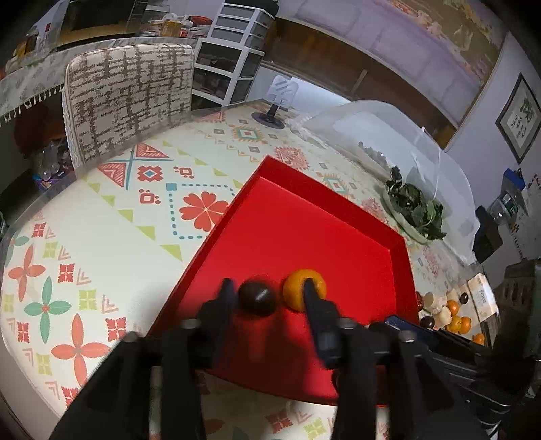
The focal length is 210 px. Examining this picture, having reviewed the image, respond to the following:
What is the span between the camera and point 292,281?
155 millimetres

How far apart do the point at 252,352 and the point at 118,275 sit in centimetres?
11.9

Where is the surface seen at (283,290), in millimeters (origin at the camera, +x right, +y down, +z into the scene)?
(12, 49, 160)

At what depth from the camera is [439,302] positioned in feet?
0.74

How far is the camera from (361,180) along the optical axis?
420 millimetres

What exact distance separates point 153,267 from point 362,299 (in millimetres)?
209

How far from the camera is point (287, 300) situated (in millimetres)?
158

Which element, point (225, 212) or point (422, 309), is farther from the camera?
point (422, 309)

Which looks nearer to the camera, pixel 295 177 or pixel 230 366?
pixel 230 366

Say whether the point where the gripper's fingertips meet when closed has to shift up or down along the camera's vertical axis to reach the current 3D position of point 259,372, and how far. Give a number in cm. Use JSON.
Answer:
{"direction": "down", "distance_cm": 6.8}

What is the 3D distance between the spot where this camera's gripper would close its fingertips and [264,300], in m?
0.02

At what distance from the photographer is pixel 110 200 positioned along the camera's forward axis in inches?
6.39

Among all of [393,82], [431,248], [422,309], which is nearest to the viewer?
[422,309]

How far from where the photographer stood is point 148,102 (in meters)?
0.38

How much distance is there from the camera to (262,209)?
9.12 inches

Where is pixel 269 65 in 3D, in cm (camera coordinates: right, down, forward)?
(0.7, -118.4, 116.5)

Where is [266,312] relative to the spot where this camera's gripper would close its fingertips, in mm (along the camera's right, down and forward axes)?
(-1, 26, 12)

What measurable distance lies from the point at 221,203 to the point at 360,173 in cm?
37.2

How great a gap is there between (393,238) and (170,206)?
29.7 cm

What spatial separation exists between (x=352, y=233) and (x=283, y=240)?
0.12 metres

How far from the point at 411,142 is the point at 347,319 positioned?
0.63 m

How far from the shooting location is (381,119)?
0.45 m

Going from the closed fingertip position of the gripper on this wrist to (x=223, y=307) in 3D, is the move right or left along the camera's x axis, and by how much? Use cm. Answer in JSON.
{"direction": "left", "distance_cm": 2.1}

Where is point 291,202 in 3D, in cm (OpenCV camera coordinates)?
(2.9, -3.3, 26.0)

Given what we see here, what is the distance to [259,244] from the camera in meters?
0.20

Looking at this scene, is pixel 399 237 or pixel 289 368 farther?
pixel 399 237

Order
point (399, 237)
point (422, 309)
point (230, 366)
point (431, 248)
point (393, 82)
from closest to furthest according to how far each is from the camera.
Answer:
point (230, 366), point (422, 309), point (399, 237), point (431, 248), point (393, 82)
